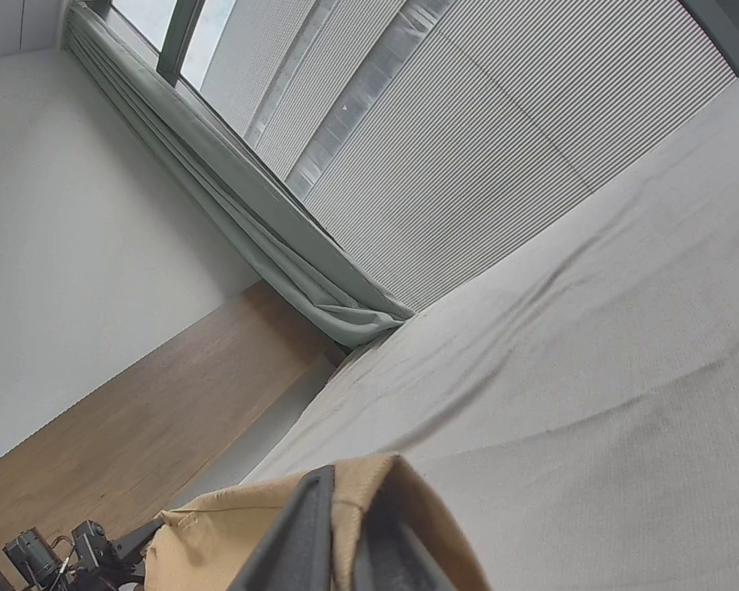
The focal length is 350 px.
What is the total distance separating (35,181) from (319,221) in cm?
121.5

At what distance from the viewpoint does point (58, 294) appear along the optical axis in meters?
0.90

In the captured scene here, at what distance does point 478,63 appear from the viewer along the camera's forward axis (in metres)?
0.82

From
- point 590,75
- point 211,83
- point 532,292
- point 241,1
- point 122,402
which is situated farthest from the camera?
point 211,83

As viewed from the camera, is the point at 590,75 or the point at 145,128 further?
the point at 145,128

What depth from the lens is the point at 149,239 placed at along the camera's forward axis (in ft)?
3.94

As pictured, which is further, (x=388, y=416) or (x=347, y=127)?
(x=347, y=127)

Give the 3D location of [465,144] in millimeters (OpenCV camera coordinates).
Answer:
(281, -429, 936)

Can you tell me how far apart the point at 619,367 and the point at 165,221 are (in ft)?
4.97

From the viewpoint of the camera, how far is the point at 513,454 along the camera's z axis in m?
0.30

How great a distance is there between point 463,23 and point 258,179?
2.754 ft

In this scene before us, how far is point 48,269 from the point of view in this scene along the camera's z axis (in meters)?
0.91

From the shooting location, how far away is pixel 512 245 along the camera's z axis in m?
0.99

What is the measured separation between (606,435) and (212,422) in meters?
1.04

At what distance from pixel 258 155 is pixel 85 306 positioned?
0.86m

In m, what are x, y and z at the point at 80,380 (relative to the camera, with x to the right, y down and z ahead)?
(-0.874, 0.266, 0.831)

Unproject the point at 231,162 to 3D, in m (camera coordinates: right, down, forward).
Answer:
(-0.512, -0.500, 1.183)

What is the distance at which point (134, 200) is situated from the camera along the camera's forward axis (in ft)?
4.05

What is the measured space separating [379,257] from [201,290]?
69.0 cm

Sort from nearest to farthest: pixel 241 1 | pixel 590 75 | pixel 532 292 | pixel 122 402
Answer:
pixel 532 292
pixel 590 75
pixel 122 402
pixel 241 1

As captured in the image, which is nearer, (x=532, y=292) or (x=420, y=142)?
(x=532, y=292)

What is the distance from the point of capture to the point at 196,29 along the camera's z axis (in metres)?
1.18

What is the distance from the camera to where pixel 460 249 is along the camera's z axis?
1.07 m
